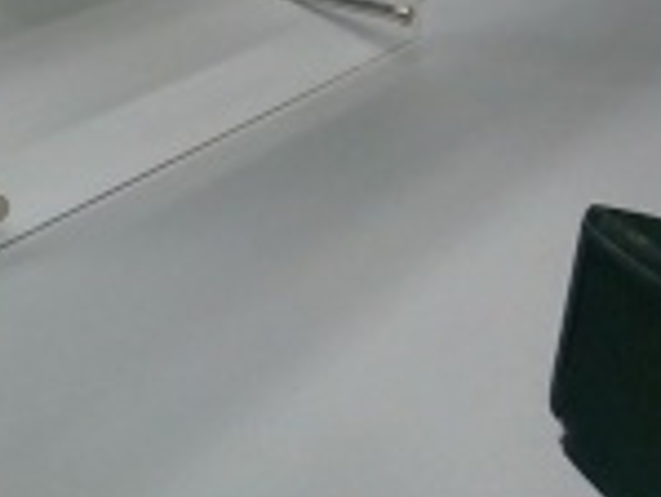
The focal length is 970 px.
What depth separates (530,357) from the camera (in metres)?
0.284

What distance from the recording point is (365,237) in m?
0.314

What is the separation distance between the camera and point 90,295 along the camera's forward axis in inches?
10.45

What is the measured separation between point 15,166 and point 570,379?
0.224 metres

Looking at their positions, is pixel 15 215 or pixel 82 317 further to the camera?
pixel 15 215

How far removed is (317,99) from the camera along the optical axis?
379 millimetres

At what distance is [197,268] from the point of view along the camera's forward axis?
285mm

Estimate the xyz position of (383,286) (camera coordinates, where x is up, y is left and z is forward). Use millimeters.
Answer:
(-12, -15, 296)

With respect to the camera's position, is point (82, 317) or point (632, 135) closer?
point (82, 317)

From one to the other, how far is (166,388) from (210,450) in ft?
0.075

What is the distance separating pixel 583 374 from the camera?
0.107 metres

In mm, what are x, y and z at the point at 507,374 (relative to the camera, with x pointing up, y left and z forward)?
(-35, -48, 276)

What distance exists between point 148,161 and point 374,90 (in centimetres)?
11.0

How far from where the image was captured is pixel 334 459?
238 mm

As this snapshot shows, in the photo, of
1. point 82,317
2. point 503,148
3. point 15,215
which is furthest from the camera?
point 503,148

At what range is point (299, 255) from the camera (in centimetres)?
30.0

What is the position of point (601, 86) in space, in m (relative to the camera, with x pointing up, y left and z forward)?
(0.067, -0.111, 0.433)

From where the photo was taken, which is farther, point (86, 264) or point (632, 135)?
point (632, 135)

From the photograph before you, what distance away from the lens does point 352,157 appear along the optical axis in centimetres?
35.1

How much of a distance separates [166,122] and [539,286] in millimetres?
137

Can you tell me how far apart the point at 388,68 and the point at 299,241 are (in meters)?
0.131

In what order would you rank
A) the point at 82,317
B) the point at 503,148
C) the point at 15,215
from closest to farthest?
the point at 82,317, the point at 15,215, the point at 503,148

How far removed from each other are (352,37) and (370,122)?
4.6cm
